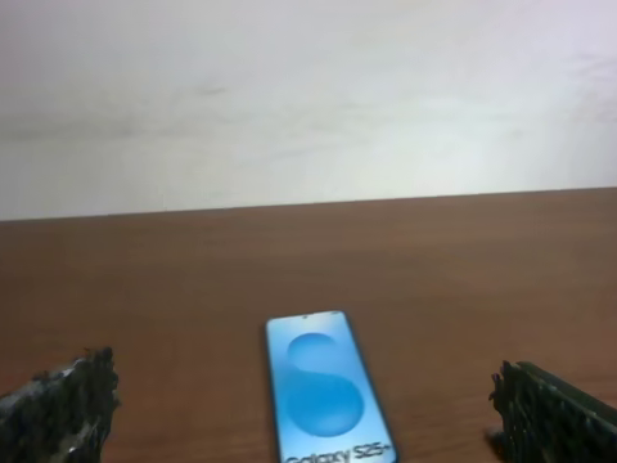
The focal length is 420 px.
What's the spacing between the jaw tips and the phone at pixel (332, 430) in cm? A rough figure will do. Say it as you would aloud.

twenty-two centimetres

